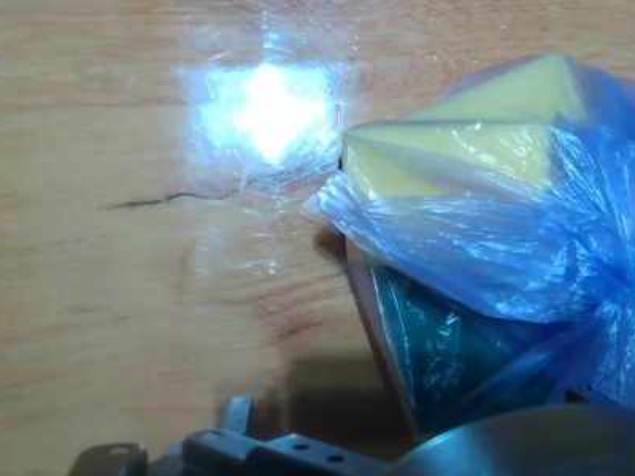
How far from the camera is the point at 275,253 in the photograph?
42.4cm

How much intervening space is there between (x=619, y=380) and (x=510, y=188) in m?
0.100

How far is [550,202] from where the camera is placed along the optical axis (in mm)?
318

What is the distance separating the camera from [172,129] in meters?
0.419

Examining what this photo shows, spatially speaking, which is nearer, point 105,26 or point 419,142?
point 419,142

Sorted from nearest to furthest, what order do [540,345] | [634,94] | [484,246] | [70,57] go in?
[484,246]
[540,345]
[634,94]
[70,57]

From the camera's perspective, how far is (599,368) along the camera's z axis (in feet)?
1.084

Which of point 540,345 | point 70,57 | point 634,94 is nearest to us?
point 540,345

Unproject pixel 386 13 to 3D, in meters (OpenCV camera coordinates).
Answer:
(0.040, -0.131, 0.423)

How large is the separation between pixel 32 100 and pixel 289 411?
238 millimetres

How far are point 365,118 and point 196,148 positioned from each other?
10.2 centimetres

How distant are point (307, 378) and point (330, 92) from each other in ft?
0.556

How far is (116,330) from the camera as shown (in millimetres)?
421

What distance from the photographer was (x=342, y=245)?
1.396 ft

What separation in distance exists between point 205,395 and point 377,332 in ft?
0.384

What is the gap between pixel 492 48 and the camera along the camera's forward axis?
0.426 meters

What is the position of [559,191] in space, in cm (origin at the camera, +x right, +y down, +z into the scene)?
(10.6, -2.1, 32.3)

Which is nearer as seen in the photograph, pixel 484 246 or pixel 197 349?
pixel 484 246

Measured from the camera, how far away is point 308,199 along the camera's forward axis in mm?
424

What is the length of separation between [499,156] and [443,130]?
30 mm

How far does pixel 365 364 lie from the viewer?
0.428 metres

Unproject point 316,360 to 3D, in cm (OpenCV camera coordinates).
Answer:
(-0.1, 7.3, 42.7)

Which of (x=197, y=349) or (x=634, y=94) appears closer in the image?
(x=634, y=94)
